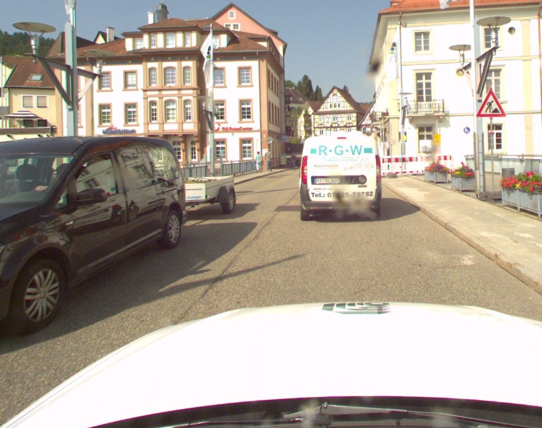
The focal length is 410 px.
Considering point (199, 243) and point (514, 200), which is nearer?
point (199, 243)

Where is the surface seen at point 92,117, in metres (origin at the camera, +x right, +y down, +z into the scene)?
(-15.79, -8.89, 40.35)

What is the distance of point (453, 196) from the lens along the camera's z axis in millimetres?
11212

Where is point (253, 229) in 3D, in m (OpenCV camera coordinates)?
(-0.28, 0.27, 8.38)

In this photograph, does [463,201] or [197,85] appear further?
[197,85]

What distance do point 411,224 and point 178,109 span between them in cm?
3285

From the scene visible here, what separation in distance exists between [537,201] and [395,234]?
2918 millimetres

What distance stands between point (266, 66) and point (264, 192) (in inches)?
930

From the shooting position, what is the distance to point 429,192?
1256 centimetres

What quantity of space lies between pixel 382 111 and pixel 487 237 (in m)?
28.3

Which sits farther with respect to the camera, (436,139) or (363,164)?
(436,139)

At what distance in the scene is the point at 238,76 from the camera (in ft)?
121

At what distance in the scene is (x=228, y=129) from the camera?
124 feet

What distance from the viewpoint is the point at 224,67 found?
3709 cm

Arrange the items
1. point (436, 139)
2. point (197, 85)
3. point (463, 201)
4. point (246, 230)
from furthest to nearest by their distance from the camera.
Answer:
point (197, 85), point (436, 139), point (463, 201), point (246, 230)

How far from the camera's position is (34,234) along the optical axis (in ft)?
14.2

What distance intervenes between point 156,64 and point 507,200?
115ft

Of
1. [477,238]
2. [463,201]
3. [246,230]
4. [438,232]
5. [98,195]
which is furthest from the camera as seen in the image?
[463,201]

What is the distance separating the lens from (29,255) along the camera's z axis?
436 centimetres

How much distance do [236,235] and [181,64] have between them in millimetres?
32818

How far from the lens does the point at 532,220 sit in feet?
23.0

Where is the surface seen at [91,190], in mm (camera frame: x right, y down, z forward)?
(-1941, -299, 5080)

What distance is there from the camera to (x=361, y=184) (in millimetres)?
8323
